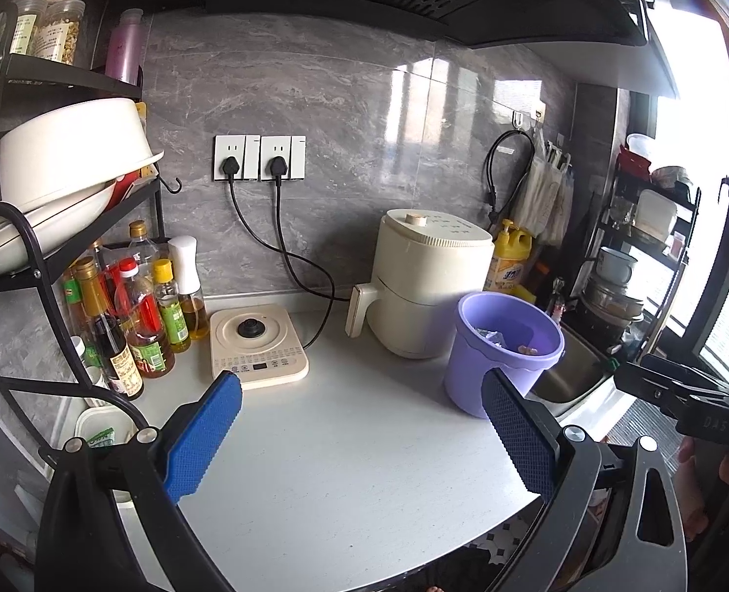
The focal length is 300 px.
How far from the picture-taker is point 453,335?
57.6cm

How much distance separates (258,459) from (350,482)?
0.428 ft

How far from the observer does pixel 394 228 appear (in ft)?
1.71

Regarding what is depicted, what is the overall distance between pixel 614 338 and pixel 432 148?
71.2 centimetres

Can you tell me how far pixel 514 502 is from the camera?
0.32 metres

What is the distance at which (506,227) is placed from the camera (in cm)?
73.6

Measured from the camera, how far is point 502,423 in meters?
0.09

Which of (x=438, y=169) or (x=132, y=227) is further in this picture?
(x=438, y=169)

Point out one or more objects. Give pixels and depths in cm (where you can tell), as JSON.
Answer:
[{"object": "purple bucket", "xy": [498, 362]}, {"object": "sink", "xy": [564, 381], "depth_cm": 72.9}, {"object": "white countertop", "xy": [341, 455], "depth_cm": 38.5}, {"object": "cream air fryer", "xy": [424, 288], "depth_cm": 49.9}]

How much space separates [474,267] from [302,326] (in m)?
0.37

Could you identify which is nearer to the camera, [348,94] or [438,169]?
[348,94]

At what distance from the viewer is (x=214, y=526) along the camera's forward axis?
0.25m

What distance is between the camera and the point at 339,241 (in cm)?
64.7

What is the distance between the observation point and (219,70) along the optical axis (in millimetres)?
376

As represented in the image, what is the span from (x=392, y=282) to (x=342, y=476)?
33.4 centimetres

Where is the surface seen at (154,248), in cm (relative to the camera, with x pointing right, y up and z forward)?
(-37.6, 8.3, 44.4)

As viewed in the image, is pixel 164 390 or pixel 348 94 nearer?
pixel 164 390

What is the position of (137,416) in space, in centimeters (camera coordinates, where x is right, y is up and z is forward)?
(-20.7, -11.3, 20.3)
